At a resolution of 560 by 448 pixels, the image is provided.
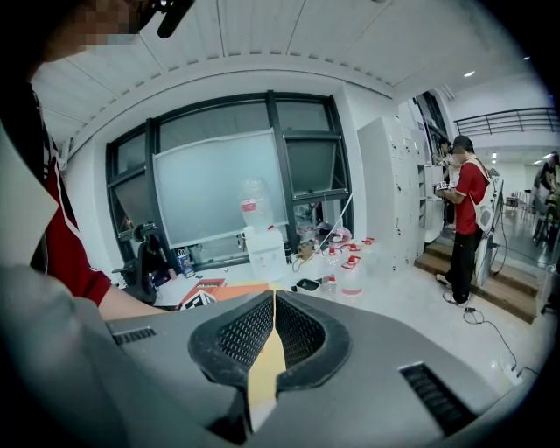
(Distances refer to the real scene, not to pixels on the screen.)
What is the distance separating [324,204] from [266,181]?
42.41 inches

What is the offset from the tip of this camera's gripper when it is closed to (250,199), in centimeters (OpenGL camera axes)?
(-20.7, 25.7, -91.3)

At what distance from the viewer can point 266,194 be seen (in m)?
1.07

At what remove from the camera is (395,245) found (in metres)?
1.16

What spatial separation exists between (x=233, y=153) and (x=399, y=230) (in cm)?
208.2

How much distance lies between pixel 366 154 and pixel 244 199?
4.803 ft

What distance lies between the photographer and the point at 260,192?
3.391ft

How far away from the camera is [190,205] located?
1.44 metres

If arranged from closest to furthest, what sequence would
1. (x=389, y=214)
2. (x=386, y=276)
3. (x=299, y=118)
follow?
(x=389, y=214)
(x=386, y=276)
(x=299, y=118)

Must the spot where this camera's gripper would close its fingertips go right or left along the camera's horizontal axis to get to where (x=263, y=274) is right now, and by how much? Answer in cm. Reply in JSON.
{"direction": "left", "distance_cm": 11.7}

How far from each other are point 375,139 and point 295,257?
1.65 metres

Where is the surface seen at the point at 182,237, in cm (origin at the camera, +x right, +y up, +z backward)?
(-122.5, -15.2, -148.4)

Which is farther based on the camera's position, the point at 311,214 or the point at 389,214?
the point at 311,214

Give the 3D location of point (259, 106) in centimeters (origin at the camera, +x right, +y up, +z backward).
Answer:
(-24.7, 161.7, -142.0)

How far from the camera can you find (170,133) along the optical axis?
1.27 m

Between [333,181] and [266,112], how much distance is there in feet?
4.57

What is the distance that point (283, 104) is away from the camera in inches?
58.03

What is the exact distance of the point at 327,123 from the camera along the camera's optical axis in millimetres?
1640

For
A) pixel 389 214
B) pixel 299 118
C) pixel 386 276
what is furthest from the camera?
pixel 299 118

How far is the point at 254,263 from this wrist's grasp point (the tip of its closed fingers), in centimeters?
103.5

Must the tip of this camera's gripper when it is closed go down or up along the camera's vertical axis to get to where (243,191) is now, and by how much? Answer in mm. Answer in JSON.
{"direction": "up", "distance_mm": 332}

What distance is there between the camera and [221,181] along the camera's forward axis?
146.2 cm

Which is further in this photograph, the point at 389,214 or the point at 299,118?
the point at 299,118

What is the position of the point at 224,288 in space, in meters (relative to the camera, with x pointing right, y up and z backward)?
(-0.247, -0.291, -0.556)

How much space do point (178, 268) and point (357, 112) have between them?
3.14 metres

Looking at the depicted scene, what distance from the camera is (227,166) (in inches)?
56.72
